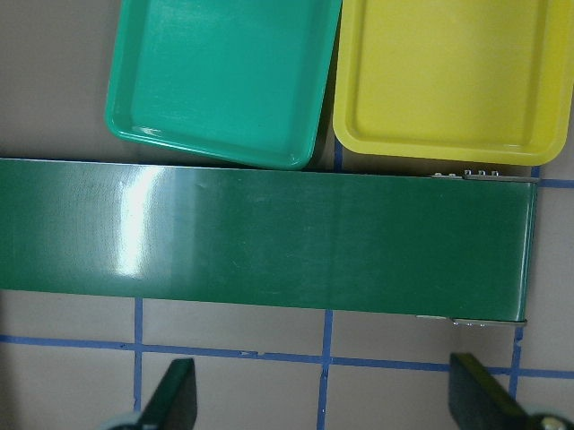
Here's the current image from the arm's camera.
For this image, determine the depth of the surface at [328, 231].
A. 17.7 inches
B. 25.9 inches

A

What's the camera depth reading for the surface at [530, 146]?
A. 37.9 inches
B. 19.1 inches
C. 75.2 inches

B

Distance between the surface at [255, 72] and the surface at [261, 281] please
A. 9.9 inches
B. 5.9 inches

A

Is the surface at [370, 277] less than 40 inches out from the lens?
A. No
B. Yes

B

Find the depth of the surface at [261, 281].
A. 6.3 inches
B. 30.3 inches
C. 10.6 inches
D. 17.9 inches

D

